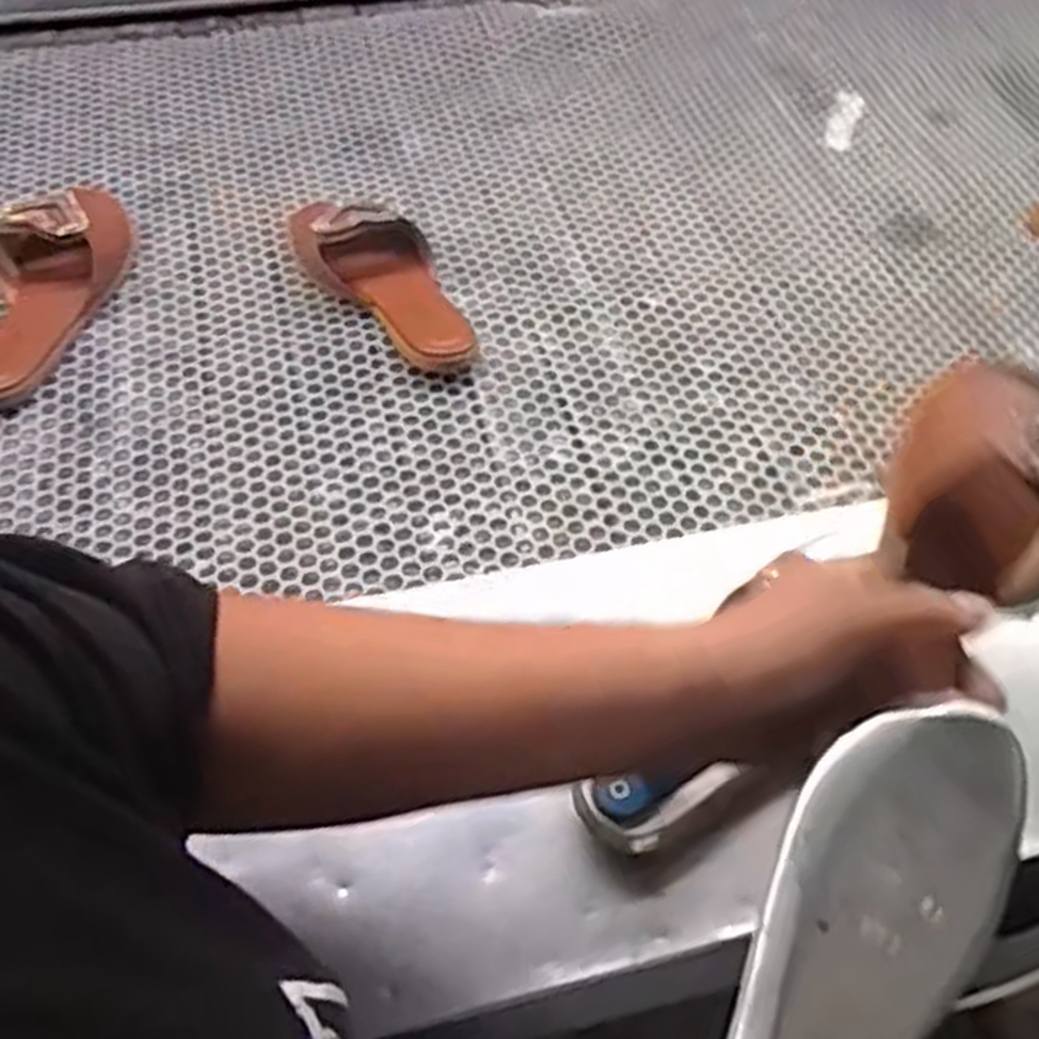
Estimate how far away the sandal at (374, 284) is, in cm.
88.9
